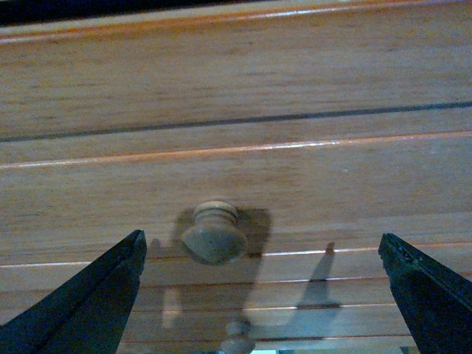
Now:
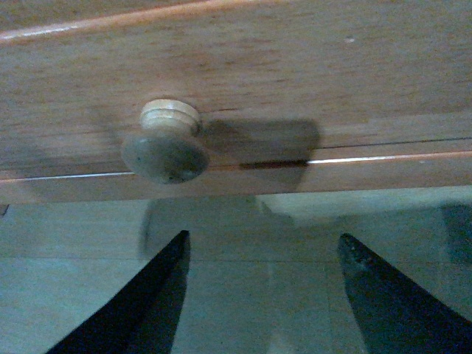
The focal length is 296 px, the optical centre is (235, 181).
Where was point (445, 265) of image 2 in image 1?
out of view
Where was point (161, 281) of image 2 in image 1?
on the gripper
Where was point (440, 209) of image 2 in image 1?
out of view
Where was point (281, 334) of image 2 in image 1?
out of view
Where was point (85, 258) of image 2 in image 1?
out of view
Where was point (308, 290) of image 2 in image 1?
out of view
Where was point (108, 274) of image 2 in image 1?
out of view
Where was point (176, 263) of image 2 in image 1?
on the gripper
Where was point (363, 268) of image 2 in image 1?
on the gripper
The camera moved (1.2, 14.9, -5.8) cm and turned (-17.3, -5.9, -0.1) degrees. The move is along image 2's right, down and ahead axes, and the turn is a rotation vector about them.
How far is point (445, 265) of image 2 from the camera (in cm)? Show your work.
Same point in image 1: out of view, so can't triangulate
Depth ≈ 35.9 cm
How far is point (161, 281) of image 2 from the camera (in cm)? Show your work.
Same point in image 1: it moves with the camera, so can't triangulate
Depth ≈ 7.5 cm
